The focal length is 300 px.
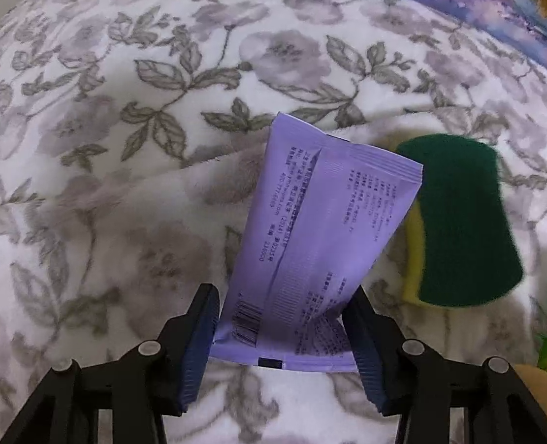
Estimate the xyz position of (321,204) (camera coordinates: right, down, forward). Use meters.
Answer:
(0.015, -0.006, 0.096)

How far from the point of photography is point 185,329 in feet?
0.29

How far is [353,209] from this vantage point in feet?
0.32

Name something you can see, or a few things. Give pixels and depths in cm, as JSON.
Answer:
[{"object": "purple wipes packet", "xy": [313, 219], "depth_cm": 9.6}, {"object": "green-and-yellow sponge", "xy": [461, 219], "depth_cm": 13.8}, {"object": "floral blanket", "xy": [81, 120], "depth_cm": 18.6}]

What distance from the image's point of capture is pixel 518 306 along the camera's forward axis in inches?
5.97

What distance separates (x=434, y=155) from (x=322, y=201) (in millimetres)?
95

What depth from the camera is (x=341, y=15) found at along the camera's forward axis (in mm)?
228

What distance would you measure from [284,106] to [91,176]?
0.450 feet

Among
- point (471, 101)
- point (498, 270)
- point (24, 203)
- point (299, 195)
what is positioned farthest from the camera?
point (471, 101)

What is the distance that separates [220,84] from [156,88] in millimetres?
49

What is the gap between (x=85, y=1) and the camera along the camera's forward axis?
0.804 feet

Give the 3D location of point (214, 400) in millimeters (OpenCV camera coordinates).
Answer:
(-31, 93, 136)

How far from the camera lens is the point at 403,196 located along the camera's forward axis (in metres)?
0.10

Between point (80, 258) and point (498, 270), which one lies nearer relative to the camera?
point (498, 270)

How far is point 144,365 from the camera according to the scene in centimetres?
6.9

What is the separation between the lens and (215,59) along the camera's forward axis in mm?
205

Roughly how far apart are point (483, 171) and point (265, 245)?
14.0 cm

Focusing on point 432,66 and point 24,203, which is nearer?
point 24,203
